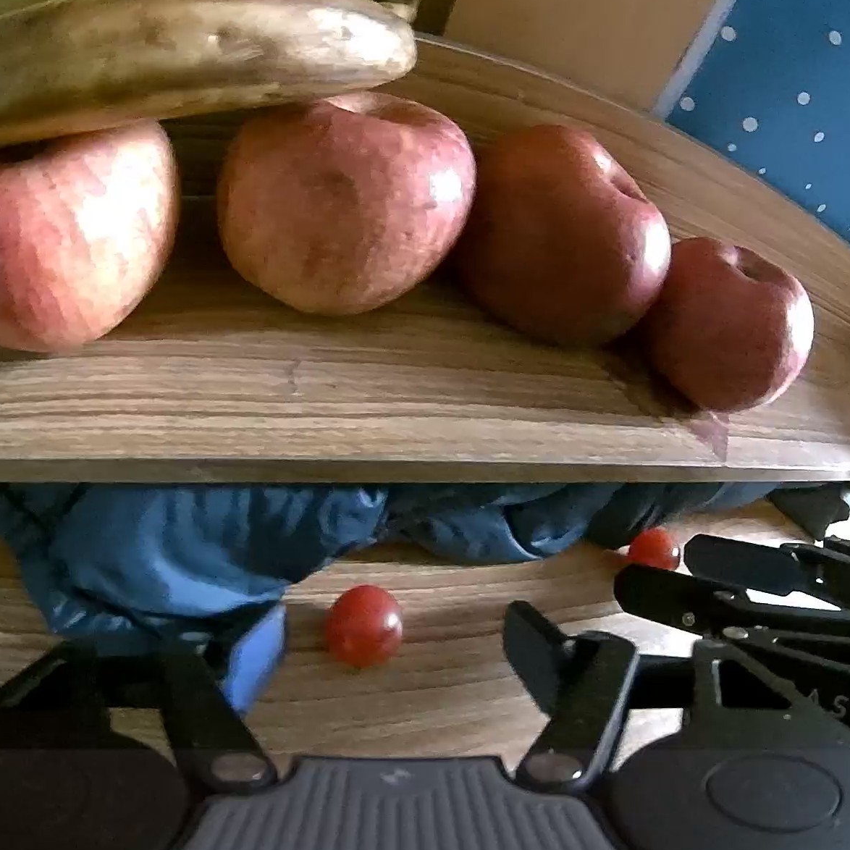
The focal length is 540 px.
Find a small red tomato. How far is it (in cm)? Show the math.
Location: (365, 620)
Edges: (325, 628), (401, 624)
Apparent size = sqrt((401 - 325)^2 + (628 - 624)^2) = 76 px
Real size ≈ 2.3 cm
Depth = focal length * real size / apparent size = 540 * 2.3 / 76 = 16.3 cm
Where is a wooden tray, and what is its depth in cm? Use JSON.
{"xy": [216, 382], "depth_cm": 12.3}
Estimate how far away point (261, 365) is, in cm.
12.8
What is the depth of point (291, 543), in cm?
14.5
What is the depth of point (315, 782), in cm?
5.4
